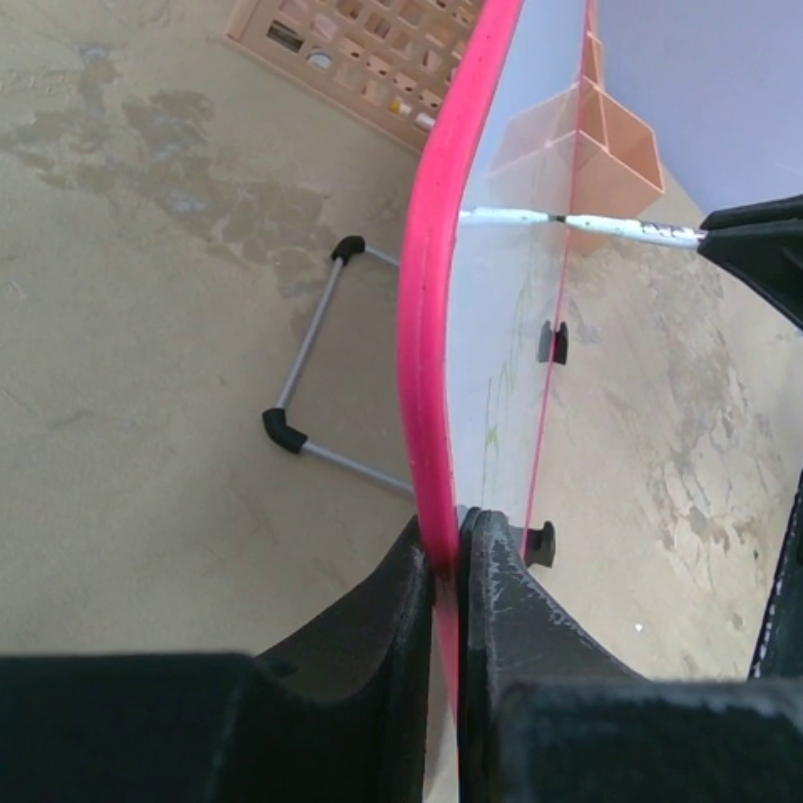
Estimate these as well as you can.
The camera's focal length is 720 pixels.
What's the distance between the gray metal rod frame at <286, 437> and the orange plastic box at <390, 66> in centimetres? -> 28.5
